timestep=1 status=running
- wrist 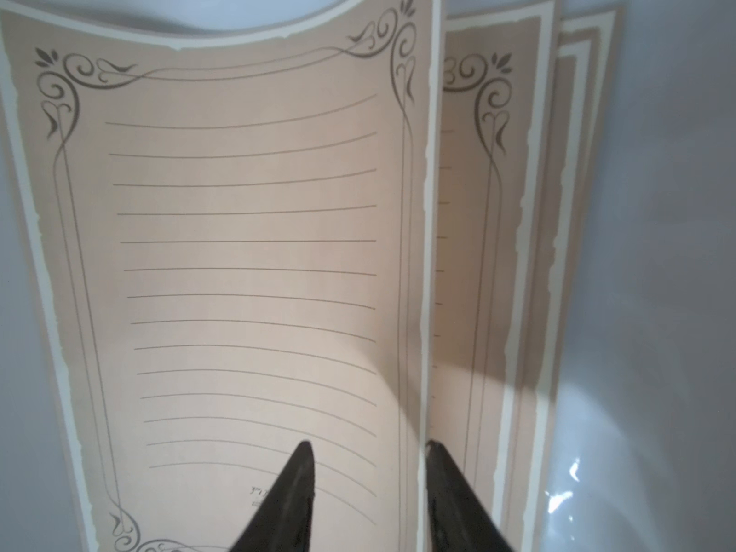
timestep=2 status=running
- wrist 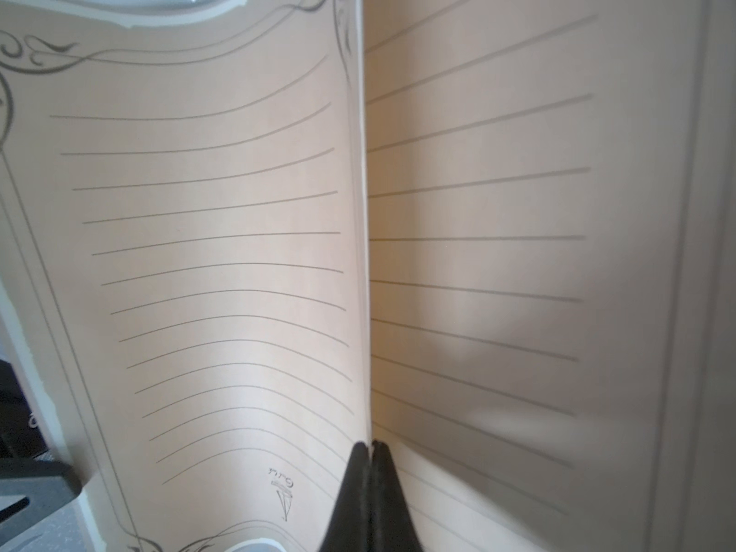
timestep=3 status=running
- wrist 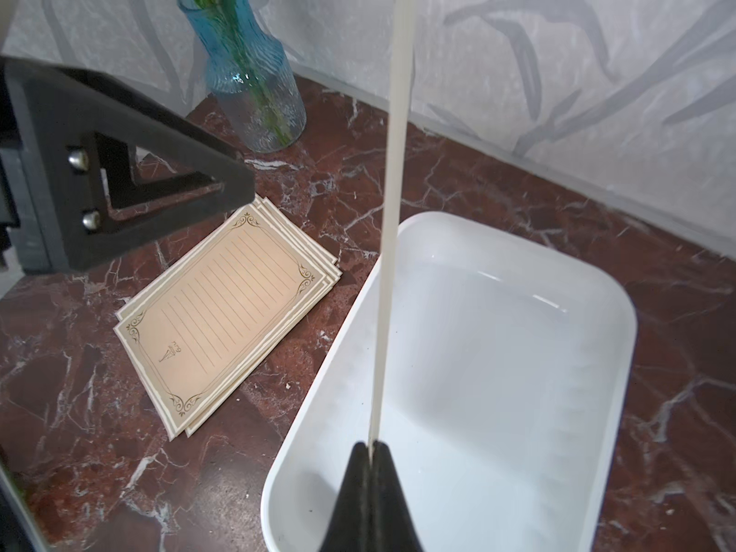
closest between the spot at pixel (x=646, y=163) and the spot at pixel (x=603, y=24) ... The spot at pixel (x=603, y=24)
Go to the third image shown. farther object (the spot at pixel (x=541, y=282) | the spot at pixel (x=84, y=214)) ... The spot at pixel (x=541, y=282)
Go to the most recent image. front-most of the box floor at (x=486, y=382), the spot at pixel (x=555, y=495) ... The spot at pixel (x=555, y=495)
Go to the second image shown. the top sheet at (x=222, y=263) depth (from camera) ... 0.139 m
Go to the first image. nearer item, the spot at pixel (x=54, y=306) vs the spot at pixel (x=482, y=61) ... The spot at pixel (x=482, y=61)
